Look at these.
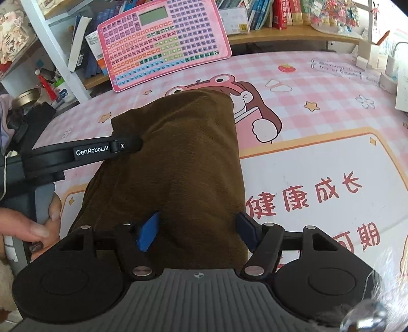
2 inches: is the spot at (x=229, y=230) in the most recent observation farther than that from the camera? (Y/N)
Y.

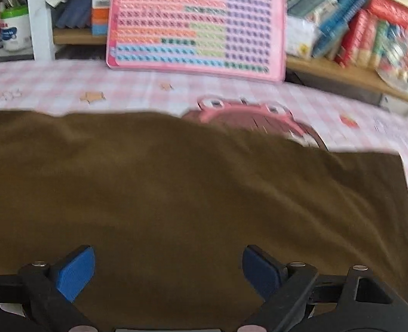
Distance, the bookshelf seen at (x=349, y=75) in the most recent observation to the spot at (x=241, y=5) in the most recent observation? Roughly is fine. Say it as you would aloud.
Eleven inches.

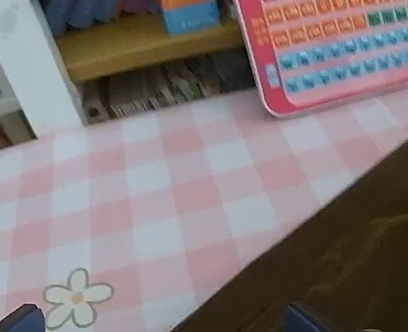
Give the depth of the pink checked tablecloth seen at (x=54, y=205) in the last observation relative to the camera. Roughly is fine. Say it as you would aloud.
Eleven inches.

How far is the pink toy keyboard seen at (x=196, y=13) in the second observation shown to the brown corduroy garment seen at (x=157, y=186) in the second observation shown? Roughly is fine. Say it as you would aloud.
Fourteen inches.

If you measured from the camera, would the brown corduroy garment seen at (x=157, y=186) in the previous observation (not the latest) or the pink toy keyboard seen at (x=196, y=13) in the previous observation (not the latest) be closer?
The brown corduroy garment.

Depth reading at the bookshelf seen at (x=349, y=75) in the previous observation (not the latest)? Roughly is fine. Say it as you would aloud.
Twenty-one inches.

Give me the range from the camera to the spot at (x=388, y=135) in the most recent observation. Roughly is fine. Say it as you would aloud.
Eleven inches.

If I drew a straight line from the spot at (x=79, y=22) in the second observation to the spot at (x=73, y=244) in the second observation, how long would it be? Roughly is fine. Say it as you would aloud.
Twenty inches.

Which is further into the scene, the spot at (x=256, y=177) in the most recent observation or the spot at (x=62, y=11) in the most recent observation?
The spot at (x=62, y=11) in the most recent observation.

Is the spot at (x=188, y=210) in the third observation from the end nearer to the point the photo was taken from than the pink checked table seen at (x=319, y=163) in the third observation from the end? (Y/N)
Y.

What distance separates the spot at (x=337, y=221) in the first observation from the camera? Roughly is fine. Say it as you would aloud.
Six inches.

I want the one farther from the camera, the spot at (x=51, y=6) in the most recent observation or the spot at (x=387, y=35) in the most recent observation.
The spot at (x=51, y=6) in the most recent observation.

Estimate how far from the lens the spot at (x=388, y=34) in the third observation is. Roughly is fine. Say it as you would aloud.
Twelve inches.

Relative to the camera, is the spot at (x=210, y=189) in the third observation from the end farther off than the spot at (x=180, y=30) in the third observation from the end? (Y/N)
N.

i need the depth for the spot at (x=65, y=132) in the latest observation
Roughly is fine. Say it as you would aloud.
Thirteen inches.

